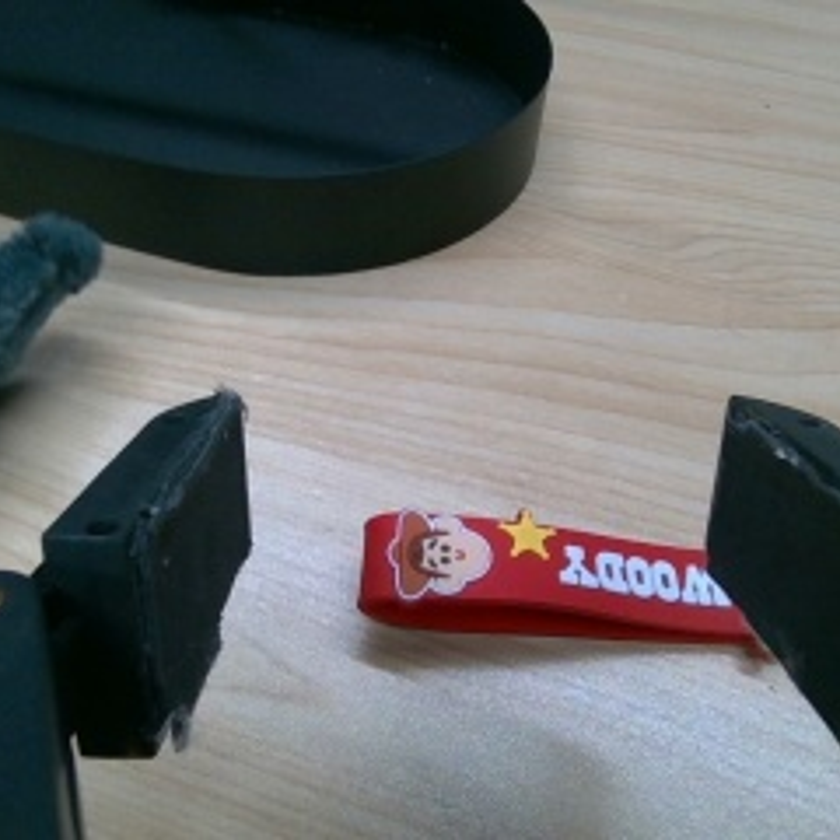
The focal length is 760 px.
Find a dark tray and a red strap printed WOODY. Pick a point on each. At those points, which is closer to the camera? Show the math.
Dark tray: at (274, 138), depth ≈ 24.1 cm
Red strap printed WOODY: at (463, 572), depth ≈ 12.9 cm
Depths: 12.9 < 24.1
Closer: red strap printed WOODY
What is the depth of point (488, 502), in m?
0.16
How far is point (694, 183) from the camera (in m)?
0.24
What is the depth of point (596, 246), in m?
0.21
